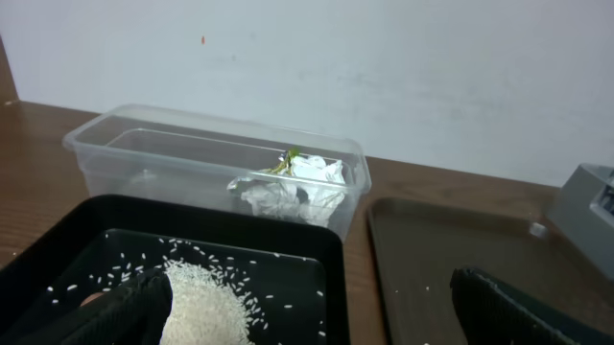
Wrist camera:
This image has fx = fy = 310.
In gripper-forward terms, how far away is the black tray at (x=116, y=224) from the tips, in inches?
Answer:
Roughly 8.3 inches.
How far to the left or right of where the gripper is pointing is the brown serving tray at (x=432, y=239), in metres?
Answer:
It comes to 0.169 metres right.
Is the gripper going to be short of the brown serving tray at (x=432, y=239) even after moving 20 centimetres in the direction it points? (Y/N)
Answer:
Y
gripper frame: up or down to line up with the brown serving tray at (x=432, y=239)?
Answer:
Move down.
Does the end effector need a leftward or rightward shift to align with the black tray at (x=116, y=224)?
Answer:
It's left for the black tray at (x=116, y=224).
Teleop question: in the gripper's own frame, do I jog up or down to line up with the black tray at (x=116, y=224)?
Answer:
Move the gripper down.
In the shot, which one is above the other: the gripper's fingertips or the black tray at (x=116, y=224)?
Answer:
In the shot, the black tray at (x=116, y=224) is above the gripper's fingertips.
